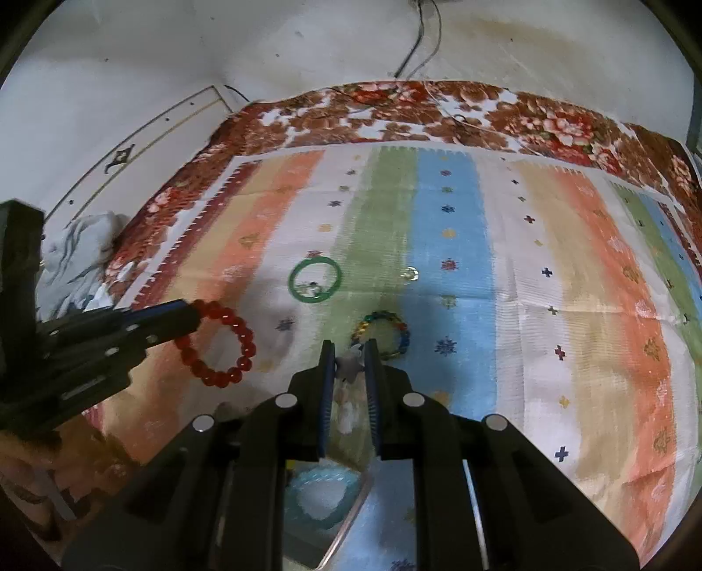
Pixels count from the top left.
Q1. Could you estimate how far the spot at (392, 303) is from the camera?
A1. 12.7 inches

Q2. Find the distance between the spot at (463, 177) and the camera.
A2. 18.1 inches

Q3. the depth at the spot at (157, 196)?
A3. 26.7 inches

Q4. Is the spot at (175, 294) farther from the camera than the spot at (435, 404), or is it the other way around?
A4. the spot at (175, 294)

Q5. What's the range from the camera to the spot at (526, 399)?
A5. 8.4 inches

